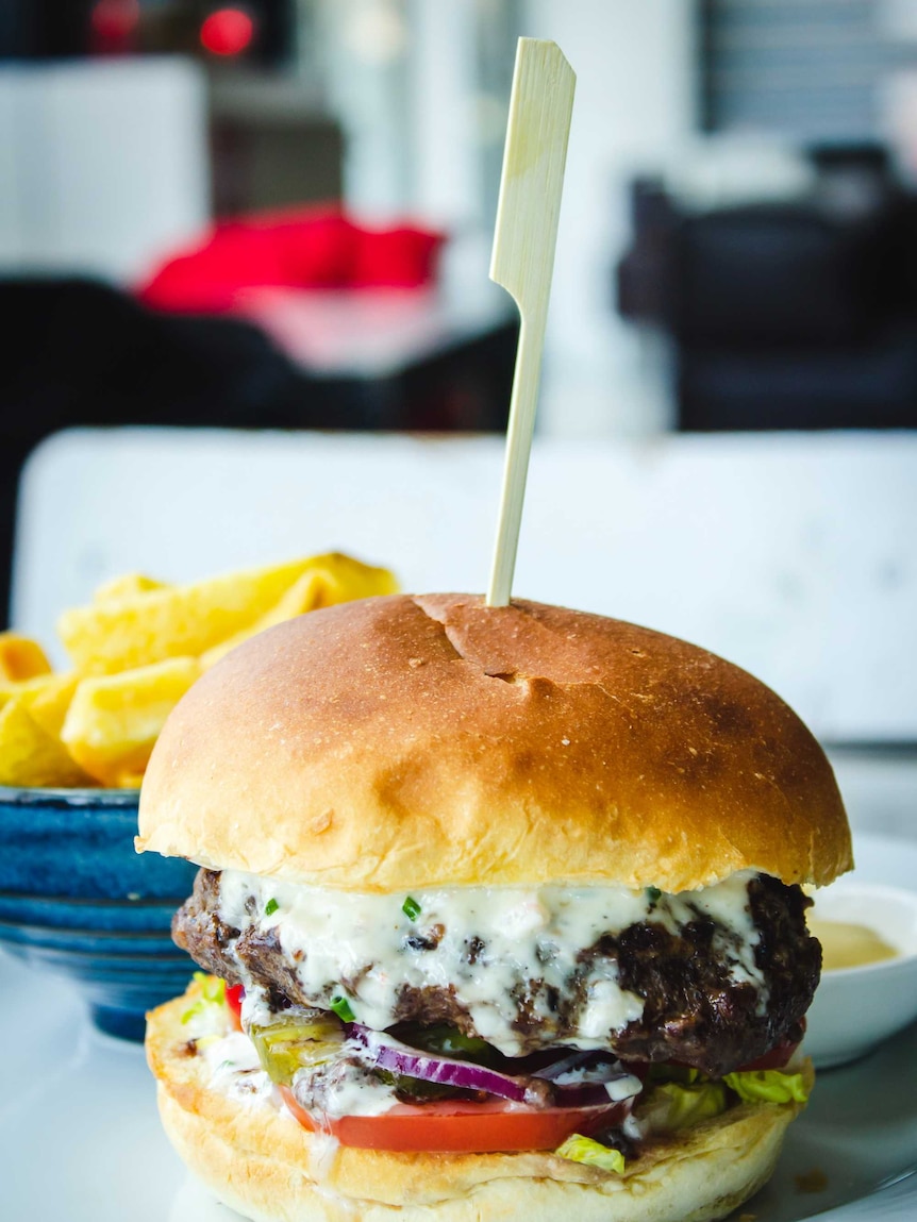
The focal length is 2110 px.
**Question:** the camera and the toasted brioche bun located at (489, 755) less than 10 inches apart? Format: JSON
**Answer:** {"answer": false}

**Question:** How far away from the viewer does the bamboo skewer located at (526, 263) sit (inches)? Format: JSON
**Answer:** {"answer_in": 14.2}

**Question:** Depth of the tomato slice located at (464, 1125) from the viewer (inches)? Format: JSON
**Answer:** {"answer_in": 13.1}

**Question:** Taking depth into account, what's the distance between the bamboo skewer located at (526, 263) and the melted cheese located at (481, 948) (inches)? Format: JSON
**Answer:** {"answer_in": 4.6}

**Question:** Find the distance between the melted cheese located at (481, 948) and the camera. (Unit: inches) Format: JSON
**Answer:** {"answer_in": 12.9}

**Question:** Give me the depth of the point at (494, 984). (Unit: inches) Format: JSON
**Answer:** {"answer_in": 12.9}

**Question:** At what distance from the camera does the point at (245, 596) appear (inches)? Format: JSON
**Answer:** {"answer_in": 17.2}

